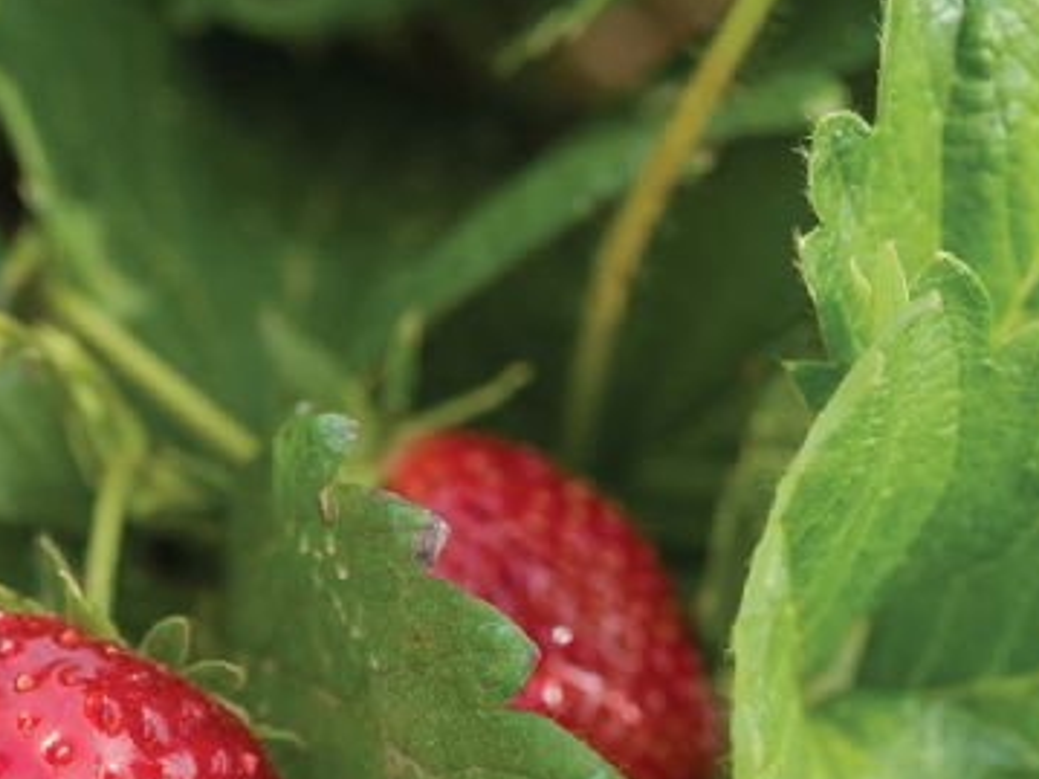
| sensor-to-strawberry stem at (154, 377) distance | 234 mm |
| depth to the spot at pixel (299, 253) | 276 mm |
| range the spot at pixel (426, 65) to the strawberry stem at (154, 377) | 61 mm |
